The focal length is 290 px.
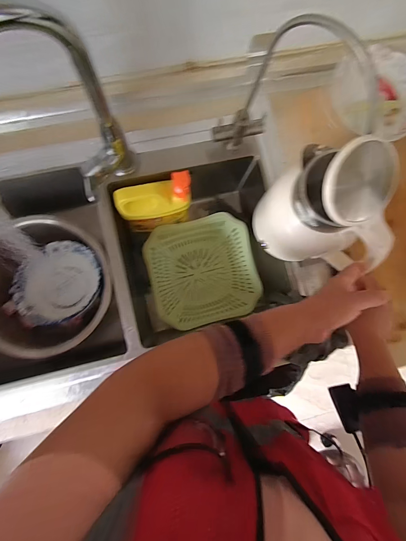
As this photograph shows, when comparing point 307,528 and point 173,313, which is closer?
point 307,528

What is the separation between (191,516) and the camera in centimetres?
20.2

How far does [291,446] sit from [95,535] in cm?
23.7

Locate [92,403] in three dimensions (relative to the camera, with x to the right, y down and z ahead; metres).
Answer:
(-0.100, 0.121, 0.268)

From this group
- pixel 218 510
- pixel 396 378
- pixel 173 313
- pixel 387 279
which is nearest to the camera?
pixel 218 510

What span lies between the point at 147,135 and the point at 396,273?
1.895ft

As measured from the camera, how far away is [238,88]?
61.7 centimetres

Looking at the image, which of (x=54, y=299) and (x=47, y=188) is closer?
(x=47, y=188)

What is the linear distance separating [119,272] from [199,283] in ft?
0.825

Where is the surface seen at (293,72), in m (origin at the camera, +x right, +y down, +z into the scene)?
(0.186, -0.407, 0.605)

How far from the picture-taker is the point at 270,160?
0.610 meters

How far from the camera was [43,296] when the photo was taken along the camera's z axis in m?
0.643

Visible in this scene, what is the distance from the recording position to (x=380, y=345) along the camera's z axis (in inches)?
17.68

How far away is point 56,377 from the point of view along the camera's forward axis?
0.572 meters

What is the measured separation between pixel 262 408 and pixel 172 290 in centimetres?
35.8

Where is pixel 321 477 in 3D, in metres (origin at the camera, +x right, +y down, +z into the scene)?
(0.114, 0.200, 0.284)

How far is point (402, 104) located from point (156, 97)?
0.504m

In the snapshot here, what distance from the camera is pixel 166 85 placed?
0.588 meters

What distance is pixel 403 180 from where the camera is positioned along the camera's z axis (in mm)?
620

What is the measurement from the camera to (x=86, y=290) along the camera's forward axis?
681mm

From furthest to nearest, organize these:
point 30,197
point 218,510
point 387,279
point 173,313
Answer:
1. point 173,313
2. point 387,279
3. point 30,197
4. point 218,510

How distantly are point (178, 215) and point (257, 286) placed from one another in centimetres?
25.2
